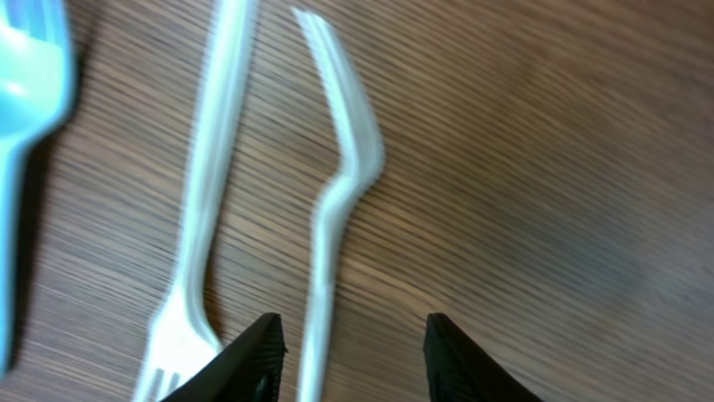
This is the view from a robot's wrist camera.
Q1. To get the pale fork at (36, 38) sliding away from the white fork at (182, 345), which side of it do I hit, left or right, camera view?
A1. Right.

Q2. When passing the white fork at (182, 345) over to the pale fork at (36, 38), does the object travel leftward in the photo?
A2. Yes.

